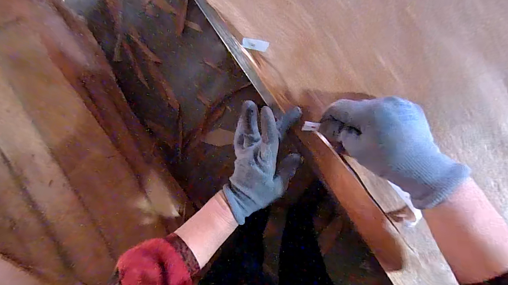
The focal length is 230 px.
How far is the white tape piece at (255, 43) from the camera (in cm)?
31.2
